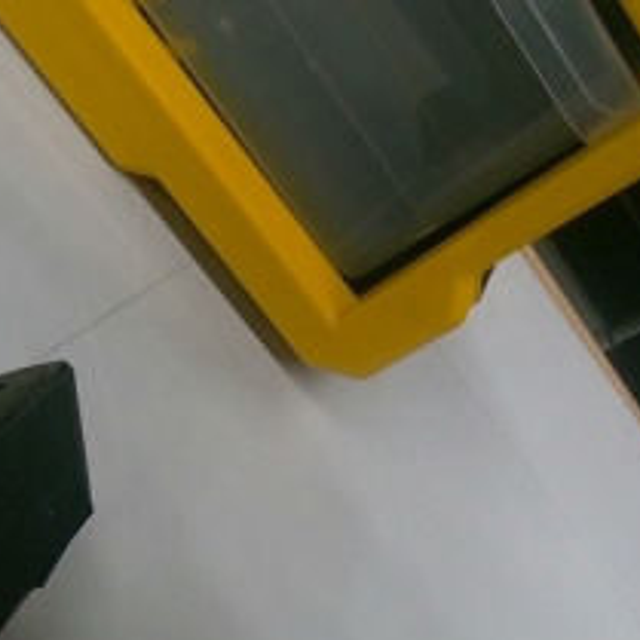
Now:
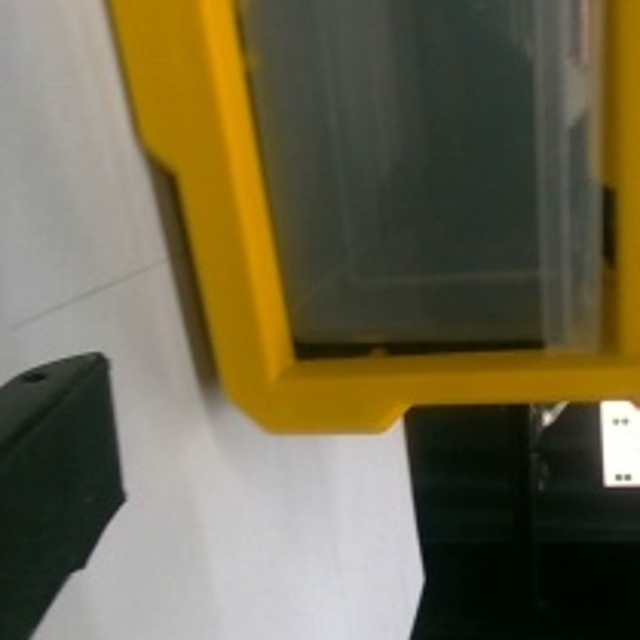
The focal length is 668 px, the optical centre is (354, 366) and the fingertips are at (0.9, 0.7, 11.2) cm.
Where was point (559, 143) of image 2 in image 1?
out of view
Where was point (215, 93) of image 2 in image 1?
[148, 88]
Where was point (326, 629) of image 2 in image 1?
[566, 573]
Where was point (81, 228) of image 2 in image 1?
[78, 259]
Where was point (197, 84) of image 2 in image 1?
[128, 85]
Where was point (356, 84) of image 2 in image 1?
out of view
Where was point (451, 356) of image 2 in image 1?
[498, 202]
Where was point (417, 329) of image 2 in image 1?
[467, 199]
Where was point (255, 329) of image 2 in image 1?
[294, 283]
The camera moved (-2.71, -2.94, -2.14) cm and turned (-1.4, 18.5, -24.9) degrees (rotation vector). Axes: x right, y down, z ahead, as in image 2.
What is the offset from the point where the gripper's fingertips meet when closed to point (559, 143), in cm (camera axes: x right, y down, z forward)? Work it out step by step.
Match in image 1: out of view, so can't triangulate
Depth by eye ≈ 13.8 cm
Right of the camera = (x − centre x) × depth ÷ focal length = (559 − 354) × 13.8 ÷ 668 = 4.2 cm
Down from the camera = (y − centre y) × depth ÷ focal length = (143 − 366) × 13.8 ÷ 668 = -4.6 cm
Offset = (right, down, depth) − fingertips = (4.2, -4.6, 13.8) − (0.9, 0.7, 11.2) = (3.3, -5.3, 2.6) cm
Is that point where the fingertips would close? no
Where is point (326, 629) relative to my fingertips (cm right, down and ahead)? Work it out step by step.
Match in image 1: (566, 573)
Lens distortion: small
With the camera's turn undone = (566, 573) rotated by (1.4, -18.5, 24.9) degrees = (251, 572)
Disparity in x = 251 − 326 = -75 px
Pixels from centre = 251 − 354 = -103 px
Depth = (focal length × move right − pixels from centre × move ahead) ÷ disparity = (668 × (-2.71) − (-103) × (-2.14)) ÷ (-75) = (-1810.28 − 220.42) ÷ (-75) = -2030.7 ÷ (-75) = 27.1 cm
Right of the camera = (x − centre x) × depth ÷ focal length = (326 − 354) × 27.1 ÷ 668 = -1.1 cm
Down from the camera = (y − centre y) × depth ÷ focal length = (629 − 366) × 27.1 ÷ 668 = 10.7 cm
Offset = (right, down, depth) − fingertips = (-1.1, 10.7, 27.1) − (0.9, 0.7, 11.2) = (-2.0, 10.0, 15.9) cm
Is that point where the fingertips would close? no
